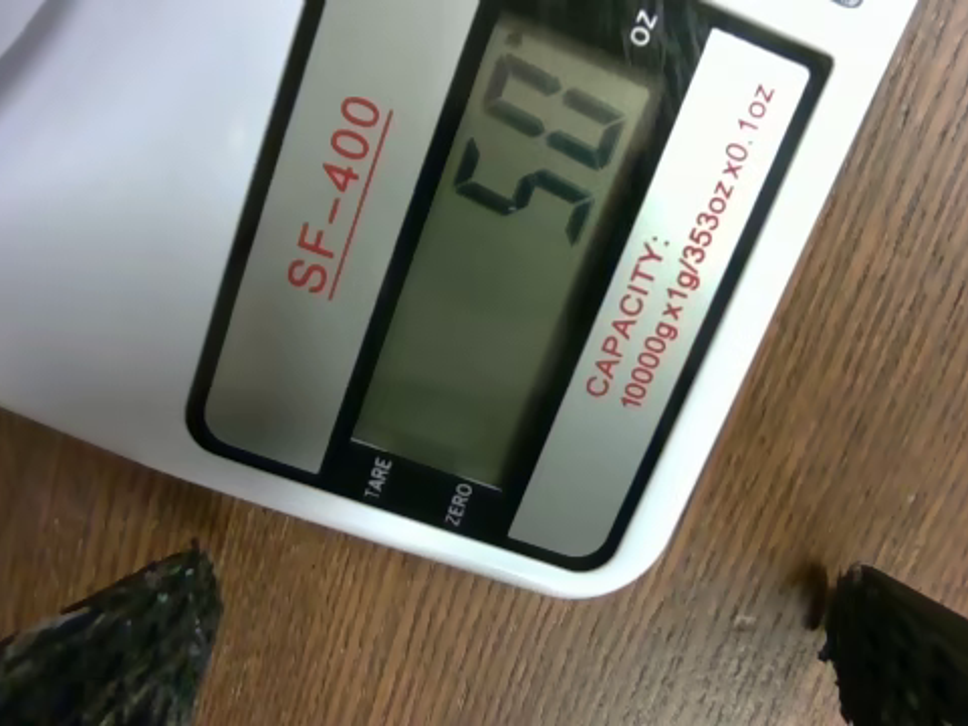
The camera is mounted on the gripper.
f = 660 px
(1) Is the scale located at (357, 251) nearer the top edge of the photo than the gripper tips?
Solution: yes
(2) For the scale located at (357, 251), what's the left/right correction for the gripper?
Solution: left: 19mm
